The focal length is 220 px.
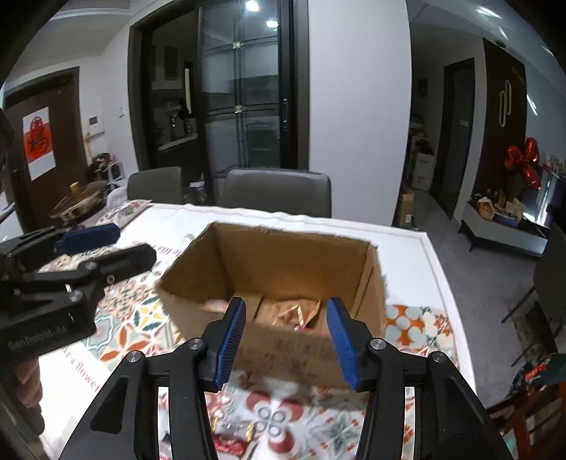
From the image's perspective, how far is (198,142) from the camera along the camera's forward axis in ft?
4.857

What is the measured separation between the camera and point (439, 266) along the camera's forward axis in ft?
1.462

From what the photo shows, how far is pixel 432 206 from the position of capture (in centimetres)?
247.8

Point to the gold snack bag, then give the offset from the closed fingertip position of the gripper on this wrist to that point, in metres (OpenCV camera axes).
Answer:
[290,313], offset (0.005, 0.068, 0.186)

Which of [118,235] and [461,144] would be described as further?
[461,144]

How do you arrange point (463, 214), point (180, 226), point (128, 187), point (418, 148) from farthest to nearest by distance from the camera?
point (418, 148)
point (463, 214)
point (128, 187)
point (180, 226)

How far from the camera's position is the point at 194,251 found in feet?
0.898

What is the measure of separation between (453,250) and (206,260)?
2212mm

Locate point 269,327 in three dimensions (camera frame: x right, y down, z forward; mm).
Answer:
(-14, 69, 170)

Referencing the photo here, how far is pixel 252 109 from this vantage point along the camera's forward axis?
1.281m

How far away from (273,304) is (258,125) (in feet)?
4.431

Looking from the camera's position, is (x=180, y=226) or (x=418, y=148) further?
(x=418, y=148)

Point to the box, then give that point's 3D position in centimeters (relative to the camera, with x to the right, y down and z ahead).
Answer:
(290, 357), at (0.4, 11.4, 19.7)

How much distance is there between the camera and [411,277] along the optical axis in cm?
42.2

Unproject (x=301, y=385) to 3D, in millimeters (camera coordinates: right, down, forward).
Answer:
(21, 197, 257)

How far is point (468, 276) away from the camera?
1.365 meters

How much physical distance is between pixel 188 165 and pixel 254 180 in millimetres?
2063

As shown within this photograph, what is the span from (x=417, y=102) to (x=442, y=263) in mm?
3194

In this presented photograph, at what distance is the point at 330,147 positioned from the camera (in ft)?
3.987
